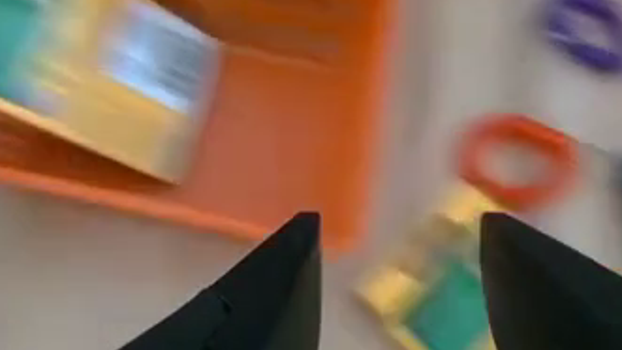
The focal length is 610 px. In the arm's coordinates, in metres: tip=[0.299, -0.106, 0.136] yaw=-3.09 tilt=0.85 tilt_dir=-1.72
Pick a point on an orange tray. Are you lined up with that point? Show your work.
Orange tray: at (297, 14)
Where the gripper would land if lowered straight down: (289, 343)
Offset right in the image ≈ -0.006 m
Offset up in the image ≈ 0.129 m
Image right, in the arm's axes = (cos(yaw), sin(yaw)) = (cos(-3.09), sin(-3.09)) = (-0.999, -0.052)
Image up, in the arm's axes = (-sin(yaw), cos(yaw)) = (0.052, -0.999)
Move = offset right · image right + offset up · image up = -0.006 · (-0.999, -0.052) + 0.129 · (0.052, -0.999) = (0.013, -0.129) m
New position = tip + move = (0.299, -0.106) + (0.013, -0.129) = (0.312, -0.235) m
Distance to move = √(0.013² + (-0.129)²) = 0.130 m
Lined up (within 0.02 m)? 0.130 ≥ 0.02, so no
